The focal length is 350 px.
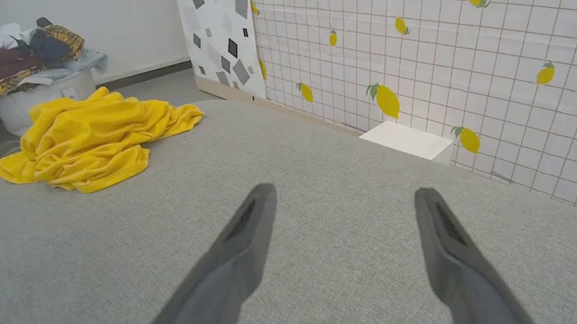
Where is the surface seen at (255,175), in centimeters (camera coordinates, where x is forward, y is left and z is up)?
(41.0, 3.7, -1.5)

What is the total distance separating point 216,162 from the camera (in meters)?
0.45

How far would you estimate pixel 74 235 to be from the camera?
1.190 ft

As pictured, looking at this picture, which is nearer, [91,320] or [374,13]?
[91,320]

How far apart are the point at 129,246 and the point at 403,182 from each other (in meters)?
0.28

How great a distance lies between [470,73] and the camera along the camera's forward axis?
0.78 metres

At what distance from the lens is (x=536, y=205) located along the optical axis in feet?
1.06

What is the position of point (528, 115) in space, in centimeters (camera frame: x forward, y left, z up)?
(71.5, -53.3, 10.3)

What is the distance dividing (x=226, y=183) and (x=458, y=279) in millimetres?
346

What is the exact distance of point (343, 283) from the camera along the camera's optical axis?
0.873ft

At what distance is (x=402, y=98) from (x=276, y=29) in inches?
20.20

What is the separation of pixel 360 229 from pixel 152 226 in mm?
200

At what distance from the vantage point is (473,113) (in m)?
0.81

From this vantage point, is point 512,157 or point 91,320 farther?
point 512,157

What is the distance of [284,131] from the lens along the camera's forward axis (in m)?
0.53

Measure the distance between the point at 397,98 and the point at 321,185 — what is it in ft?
2.19

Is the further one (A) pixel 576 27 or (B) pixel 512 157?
(B) pixel 512 157

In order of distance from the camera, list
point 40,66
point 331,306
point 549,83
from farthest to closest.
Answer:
point 40,66
point 549,83
point 331,306

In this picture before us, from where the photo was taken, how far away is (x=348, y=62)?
103.0 cm

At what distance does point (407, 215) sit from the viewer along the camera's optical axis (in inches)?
12.77

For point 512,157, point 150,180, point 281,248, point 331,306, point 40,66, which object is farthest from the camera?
point 40,66

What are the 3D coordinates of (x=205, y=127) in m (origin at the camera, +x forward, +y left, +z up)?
(0.554, 0.124, 0.053)

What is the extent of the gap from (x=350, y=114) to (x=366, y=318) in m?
0.92
